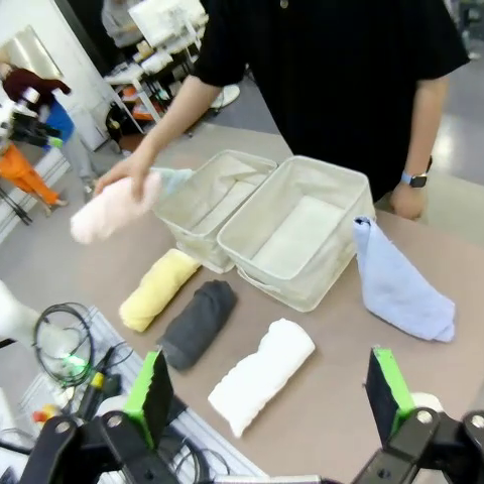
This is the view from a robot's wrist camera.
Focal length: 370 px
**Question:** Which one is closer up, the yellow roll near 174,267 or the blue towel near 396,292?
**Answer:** blue towel

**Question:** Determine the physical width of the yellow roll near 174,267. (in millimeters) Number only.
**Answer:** 85

